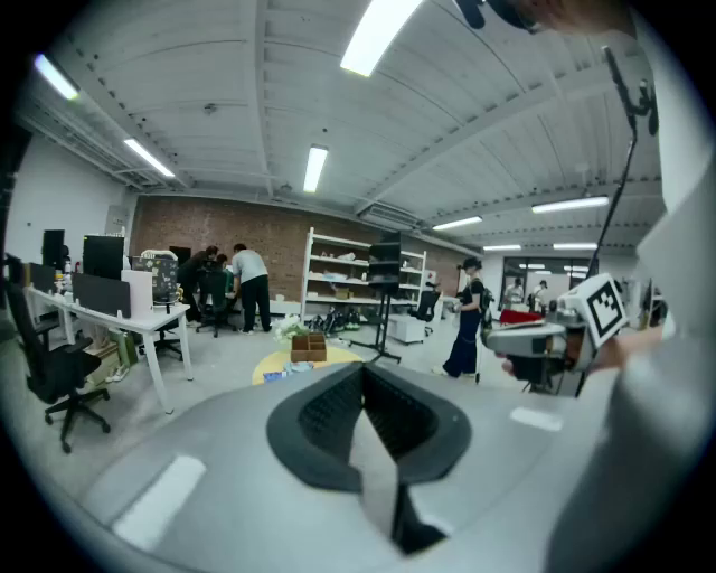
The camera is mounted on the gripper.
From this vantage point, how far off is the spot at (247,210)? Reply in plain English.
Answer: Its depth is about 327 centimetres.
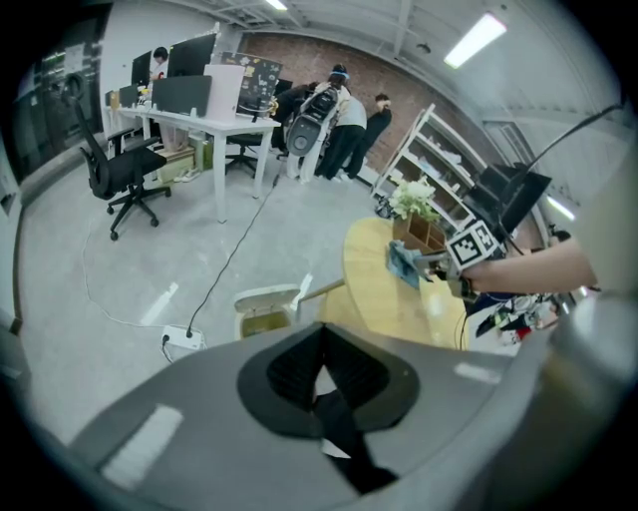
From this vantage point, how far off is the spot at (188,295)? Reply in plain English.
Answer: Its depth is about 70 centimetres.
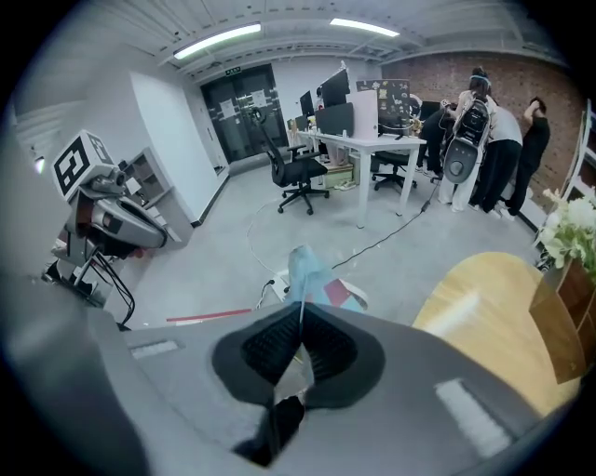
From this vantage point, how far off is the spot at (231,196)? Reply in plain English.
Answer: Its depth is about 241 centimetres.
